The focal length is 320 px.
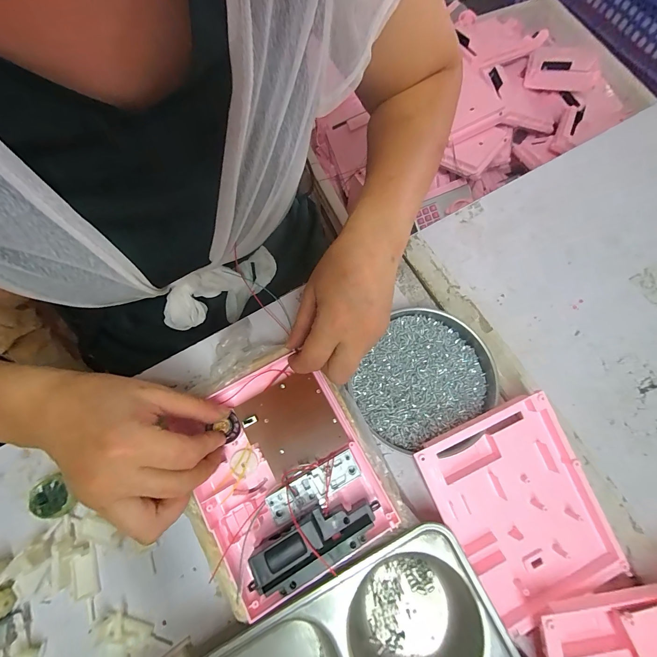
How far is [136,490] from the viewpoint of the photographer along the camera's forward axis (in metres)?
0.202

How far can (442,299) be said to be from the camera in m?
0.340

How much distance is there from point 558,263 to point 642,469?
8.35 inches

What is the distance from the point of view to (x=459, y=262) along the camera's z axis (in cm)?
35.1

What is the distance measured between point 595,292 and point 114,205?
45.0 centimetres

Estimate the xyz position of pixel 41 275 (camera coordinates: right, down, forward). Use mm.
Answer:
(-195, -36, 218)

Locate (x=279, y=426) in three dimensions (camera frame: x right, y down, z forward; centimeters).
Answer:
(-4.2, 8.4, 27.4)

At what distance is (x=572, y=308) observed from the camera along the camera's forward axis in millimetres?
342

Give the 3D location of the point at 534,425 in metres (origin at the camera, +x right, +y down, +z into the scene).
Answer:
(0.183, 0.086, 0.284)

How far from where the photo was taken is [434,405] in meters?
0.306

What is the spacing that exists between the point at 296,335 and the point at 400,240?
12.1 centimetres

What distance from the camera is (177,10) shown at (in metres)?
0.154

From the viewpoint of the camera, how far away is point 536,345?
12.83 inches

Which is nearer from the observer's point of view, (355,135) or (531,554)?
(531,554)

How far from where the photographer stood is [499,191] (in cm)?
37.4

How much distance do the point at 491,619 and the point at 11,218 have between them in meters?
0.407

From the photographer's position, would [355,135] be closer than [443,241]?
No

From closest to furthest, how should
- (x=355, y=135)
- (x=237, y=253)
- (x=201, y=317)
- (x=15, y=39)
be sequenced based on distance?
(x=15, y=39)
(x=237, y=253)
(x=201, y=317)
(x=355, y=135)

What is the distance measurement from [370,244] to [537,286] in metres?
0.218

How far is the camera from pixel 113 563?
274mm

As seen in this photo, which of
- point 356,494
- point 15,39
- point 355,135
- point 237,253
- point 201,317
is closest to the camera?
point 15,39

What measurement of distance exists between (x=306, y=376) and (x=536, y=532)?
0.237 meters

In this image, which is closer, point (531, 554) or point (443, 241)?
point (531, 554)
